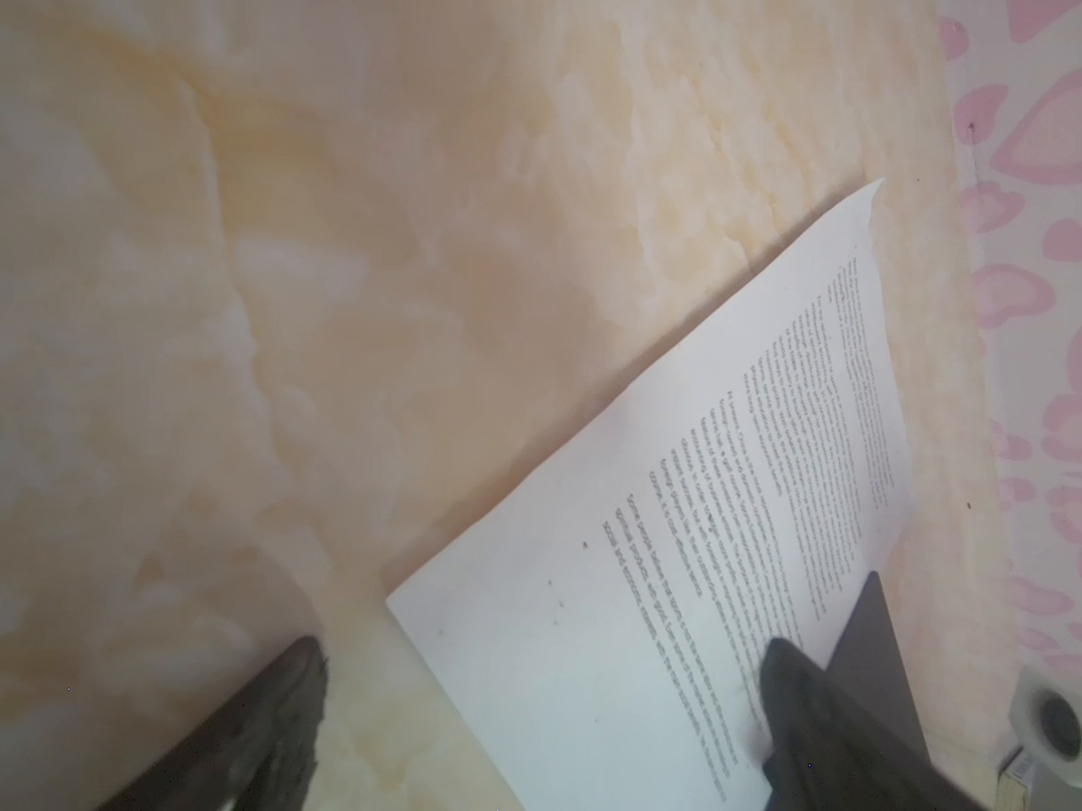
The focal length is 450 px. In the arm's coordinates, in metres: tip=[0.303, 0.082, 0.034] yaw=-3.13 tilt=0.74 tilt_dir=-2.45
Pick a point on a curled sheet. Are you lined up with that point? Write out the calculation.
Curled sheet: at (696, 533)
Going straight down, the gripper lands at: (471, 614)
Offset right in the image ≈ 0.094 m
Offset up in the image ≈ 0.004 m
Image right, in the arm's axes = (cos(yaw), sin(yaw)) = (cos(-3.13), sin(-3.13)) = (-1.000, -0.012)
Image up, in the arm's axes = (-sin(yaw), cos(yaw)) = (0.012, -1.000)
Move = offset right × image right + offset up × image up = 0.094 × (-1.000, -0.012) + 0.004 × (0.012, -1.000) = (-0.094, -0.005) m
Goal = tip + move = (0.303, 0.082) + (-0.094, -0.005) = (0.209, 0.077) m
Distance to move = √((-0.094)² + (-0.005)²) = 0.094 m
Lined up (within 0.02 m)? 0.094 ≥ 0.02, so no
